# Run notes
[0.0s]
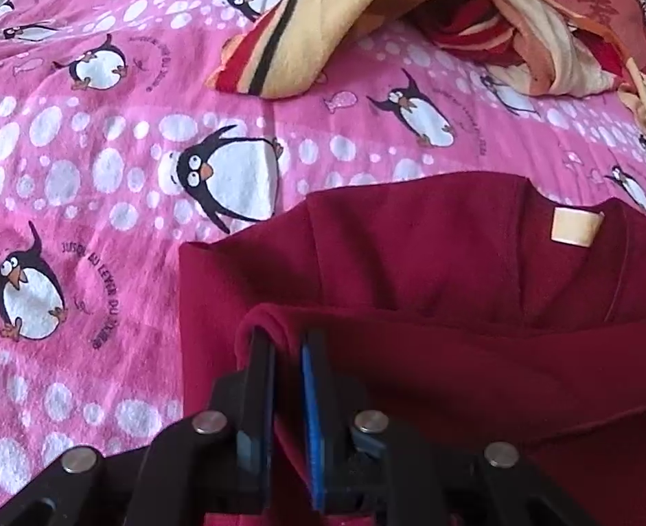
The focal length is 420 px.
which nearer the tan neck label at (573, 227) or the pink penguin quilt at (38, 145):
the pink penguin quilt
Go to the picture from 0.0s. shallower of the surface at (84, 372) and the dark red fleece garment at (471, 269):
the surface at (84, 372)
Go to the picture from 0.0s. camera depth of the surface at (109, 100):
0.19 metres
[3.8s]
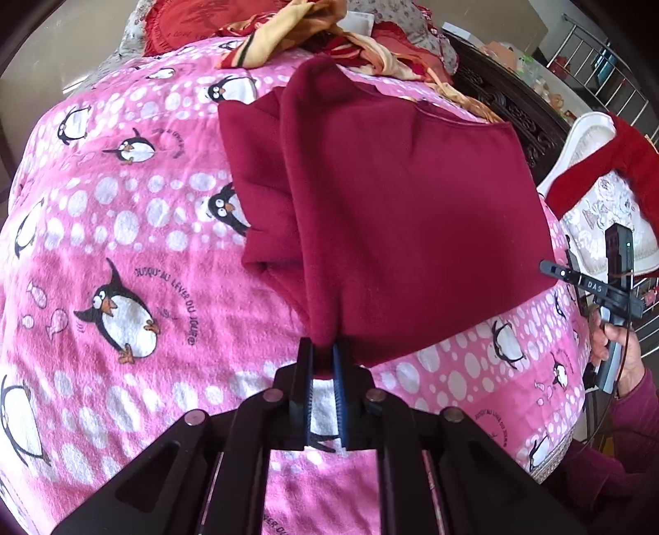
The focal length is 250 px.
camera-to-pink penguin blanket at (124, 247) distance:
0.12 metres
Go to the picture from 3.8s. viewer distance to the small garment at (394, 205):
0.18 metres
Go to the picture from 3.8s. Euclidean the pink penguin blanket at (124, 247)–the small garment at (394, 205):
0.19 metres
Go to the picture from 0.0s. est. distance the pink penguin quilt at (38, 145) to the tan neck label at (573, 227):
0.29 metres
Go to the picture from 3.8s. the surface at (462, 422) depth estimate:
0.06 metres
